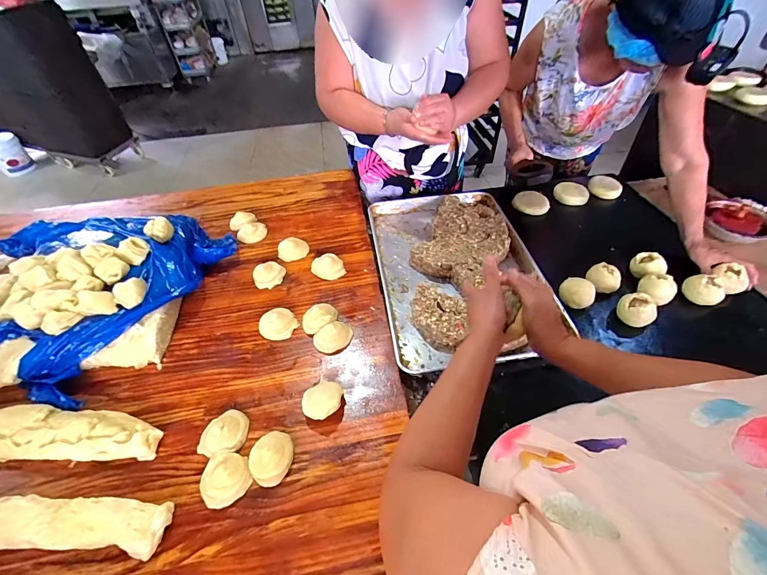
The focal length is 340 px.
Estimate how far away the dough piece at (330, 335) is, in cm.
76.5
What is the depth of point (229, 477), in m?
0.565
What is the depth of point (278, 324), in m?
0.773
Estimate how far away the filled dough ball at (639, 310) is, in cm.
80.6
